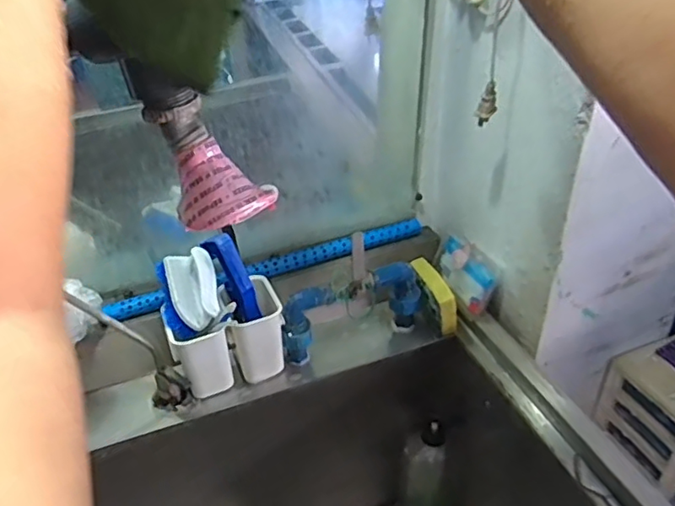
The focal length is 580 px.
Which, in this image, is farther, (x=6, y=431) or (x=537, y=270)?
(x=537, y=270)

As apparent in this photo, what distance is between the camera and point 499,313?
2.788 feet

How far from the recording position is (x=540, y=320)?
772 millimetres

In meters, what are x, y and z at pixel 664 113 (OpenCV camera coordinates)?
(0.129, -0.055, 0.240)

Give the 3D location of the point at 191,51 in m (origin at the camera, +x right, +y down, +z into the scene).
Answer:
(-0.082, -0.114, 0.321)

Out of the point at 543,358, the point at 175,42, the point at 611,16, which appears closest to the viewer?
the point at 611,16

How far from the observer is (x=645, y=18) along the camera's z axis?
0.234 meters

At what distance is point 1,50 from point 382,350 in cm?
74.2

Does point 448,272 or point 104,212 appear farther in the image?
point 448,272

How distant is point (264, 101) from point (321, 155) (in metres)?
0.115

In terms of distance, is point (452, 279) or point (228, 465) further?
point (228, 465)

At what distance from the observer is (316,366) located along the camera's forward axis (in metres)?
0.841

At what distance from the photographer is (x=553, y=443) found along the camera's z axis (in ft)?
2.277

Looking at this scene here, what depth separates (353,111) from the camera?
6.683 feet

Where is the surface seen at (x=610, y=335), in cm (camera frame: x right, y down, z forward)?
(39.3, 11.9, 86.6)

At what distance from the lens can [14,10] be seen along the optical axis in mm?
167

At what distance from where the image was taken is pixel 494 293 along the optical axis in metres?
0.816

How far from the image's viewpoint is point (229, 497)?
1.026m

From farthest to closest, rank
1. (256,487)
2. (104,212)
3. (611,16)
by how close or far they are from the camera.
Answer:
(256,487)
(104,212)
(611,16)

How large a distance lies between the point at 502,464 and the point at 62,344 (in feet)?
2.698

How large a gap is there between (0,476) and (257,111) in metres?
0.642

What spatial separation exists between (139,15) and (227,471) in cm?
91.2

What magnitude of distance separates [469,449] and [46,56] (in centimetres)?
88.3
